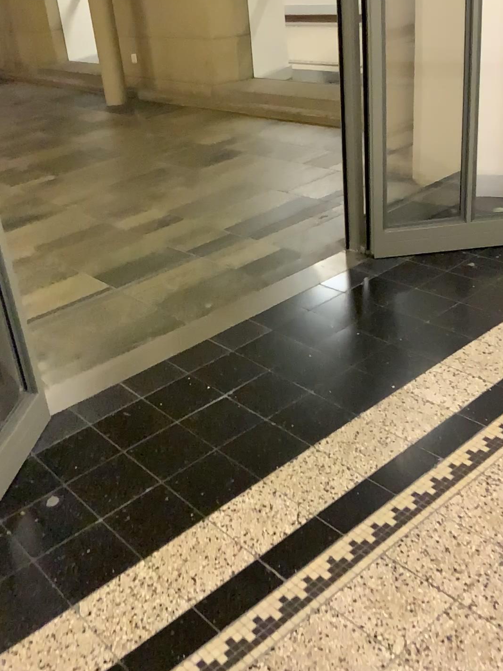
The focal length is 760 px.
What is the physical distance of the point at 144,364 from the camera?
2729 mm

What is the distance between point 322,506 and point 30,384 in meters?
1.02

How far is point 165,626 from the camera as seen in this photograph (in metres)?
1.72

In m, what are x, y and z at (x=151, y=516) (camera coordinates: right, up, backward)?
(-0.27, -0.48, -2.04)

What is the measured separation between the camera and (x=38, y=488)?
2.16m

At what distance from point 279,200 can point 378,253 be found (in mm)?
1035

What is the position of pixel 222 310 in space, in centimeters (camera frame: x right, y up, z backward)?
(-12, 10, -304)

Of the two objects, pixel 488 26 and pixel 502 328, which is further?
pixel 488 26

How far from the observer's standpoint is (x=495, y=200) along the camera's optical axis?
365 cm

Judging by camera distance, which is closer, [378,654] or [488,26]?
[378,654]

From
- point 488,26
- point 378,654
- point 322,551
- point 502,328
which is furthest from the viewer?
point 488,26

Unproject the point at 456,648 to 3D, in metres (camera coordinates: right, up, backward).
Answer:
(0.42, -0.64, -1.61)

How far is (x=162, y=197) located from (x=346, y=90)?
1.64 meters

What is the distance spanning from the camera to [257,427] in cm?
235

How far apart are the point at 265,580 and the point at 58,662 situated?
1.61 ft

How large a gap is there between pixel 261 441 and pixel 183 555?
0.49 m

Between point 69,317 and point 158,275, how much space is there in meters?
0.50

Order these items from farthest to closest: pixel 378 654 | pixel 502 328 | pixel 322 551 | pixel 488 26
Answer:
1. pixel 488 26
2. pixel 502 328
3. pixel 322 551
4. pixel 378 654

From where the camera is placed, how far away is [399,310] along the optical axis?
9.47 feet

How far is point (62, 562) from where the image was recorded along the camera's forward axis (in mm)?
1916

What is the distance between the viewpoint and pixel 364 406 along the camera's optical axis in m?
2.38

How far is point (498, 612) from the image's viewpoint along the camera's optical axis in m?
1.68
